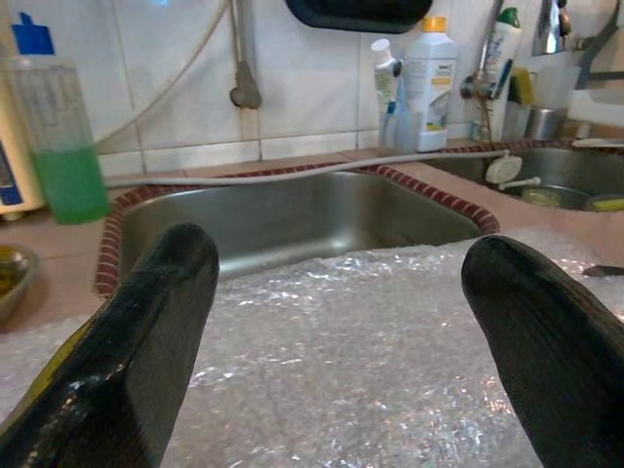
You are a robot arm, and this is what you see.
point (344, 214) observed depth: 66.4 centimeters
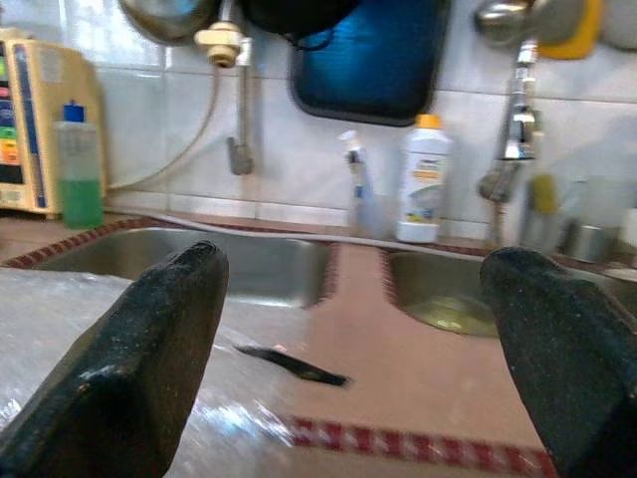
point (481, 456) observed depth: 25.2 centimeters
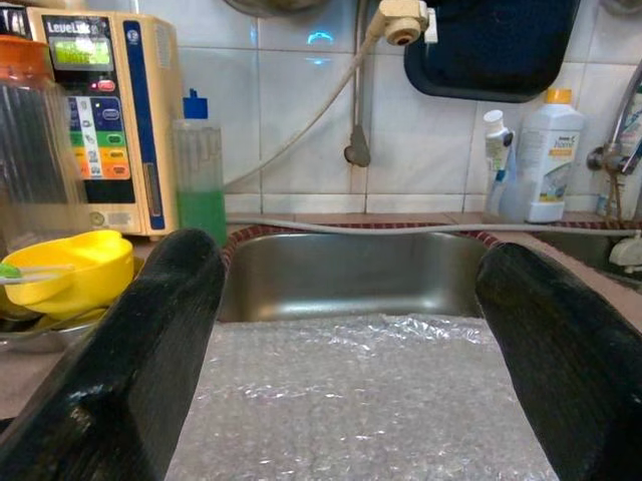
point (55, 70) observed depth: 46.0 centimeters
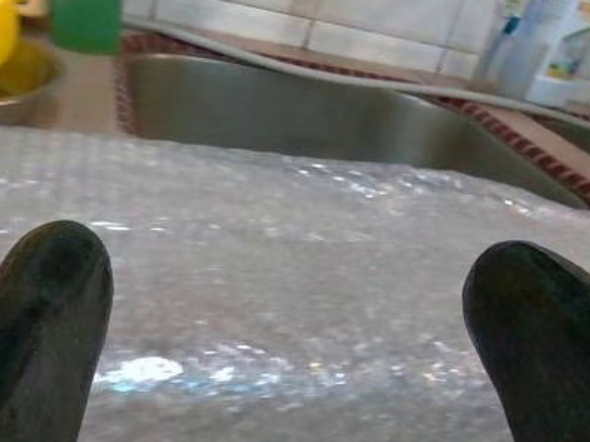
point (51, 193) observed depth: 24.8 centimeters
